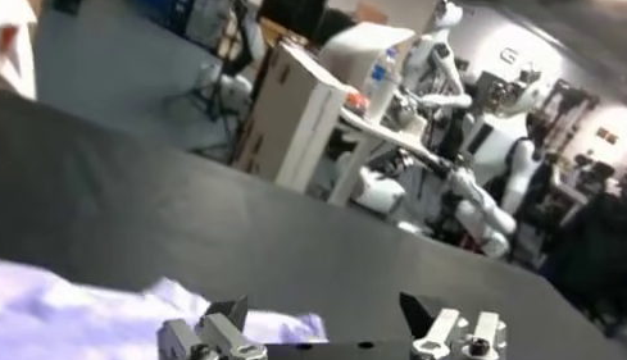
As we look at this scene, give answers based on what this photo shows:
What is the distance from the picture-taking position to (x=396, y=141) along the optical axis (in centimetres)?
147.7

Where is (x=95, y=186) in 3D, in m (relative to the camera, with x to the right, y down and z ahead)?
(-0.221, 0.007, 0.423)

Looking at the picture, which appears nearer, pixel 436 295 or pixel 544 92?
pixel 436 295

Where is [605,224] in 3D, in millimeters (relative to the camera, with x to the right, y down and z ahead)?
(1828, 282, 2617)

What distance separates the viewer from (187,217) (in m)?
0.450

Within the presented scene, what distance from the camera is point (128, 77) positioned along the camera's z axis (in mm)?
3363

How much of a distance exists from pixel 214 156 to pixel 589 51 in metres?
5.575

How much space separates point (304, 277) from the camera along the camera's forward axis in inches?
17.82

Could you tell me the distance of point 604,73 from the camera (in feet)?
18.750

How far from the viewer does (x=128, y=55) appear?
3912mm

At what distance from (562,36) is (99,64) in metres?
5.796

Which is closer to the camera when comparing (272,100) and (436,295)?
(436,295)

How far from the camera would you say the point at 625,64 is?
5581 mm

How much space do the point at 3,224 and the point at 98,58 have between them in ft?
11.812

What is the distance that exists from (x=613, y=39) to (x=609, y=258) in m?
4.354

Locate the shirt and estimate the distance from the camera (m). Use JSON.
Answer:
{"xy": [13, 350], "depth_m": 0.212}

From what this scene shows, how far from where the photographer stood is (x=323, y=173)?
3312 mm

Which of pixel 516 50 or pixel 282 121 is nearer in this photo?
pixel 282 121
